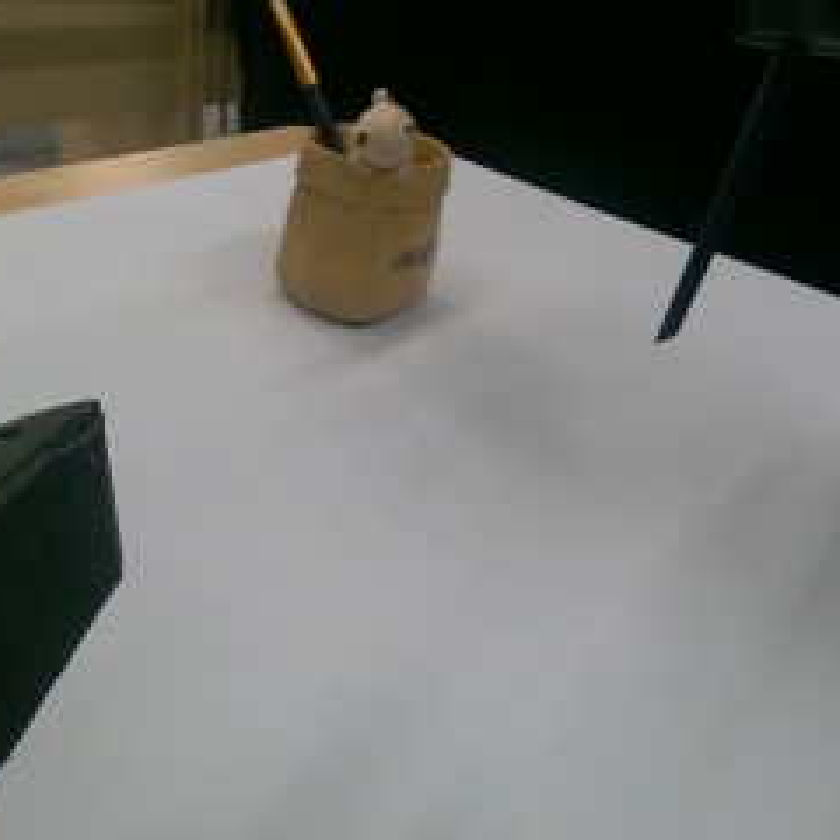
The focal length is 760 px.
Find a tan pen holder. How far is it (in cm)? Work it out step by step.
Position in the image: (358, 243)
Edge pixels: (290, 211), (437, 240)
Apparent size = √((437 - 290)² + (240 - 211)²) = 150 px
True size ≈ 7.3 cm
Depth = focal length × true size / apparent size = 760 × 7.3 / 150 = 37.0 cm
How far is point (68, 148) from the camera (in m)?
2.129
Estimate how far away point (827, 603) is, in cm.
26.7
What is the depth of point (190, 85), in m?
1.808
